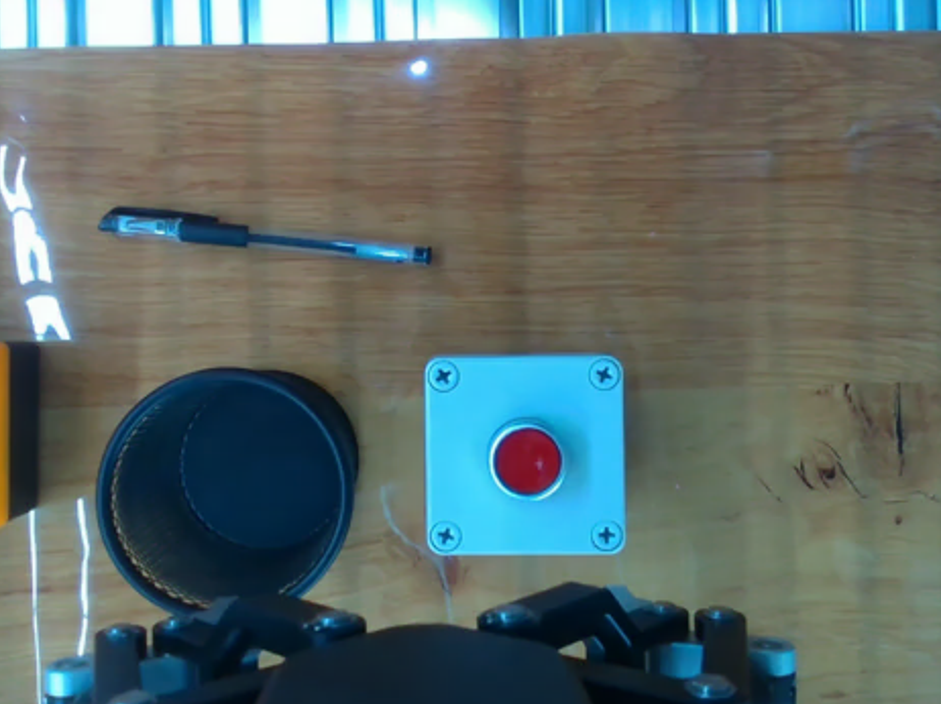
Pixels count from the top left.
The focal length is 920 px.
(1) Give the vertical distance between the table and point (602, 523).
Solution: approximately 8.5 centimetres
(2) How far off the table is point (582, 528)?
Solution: approximately 8.4 centimetres
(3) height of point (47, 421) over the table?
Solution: approximately 0.0 centimetres
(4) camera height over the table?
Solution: approximately 42.3 centimetres
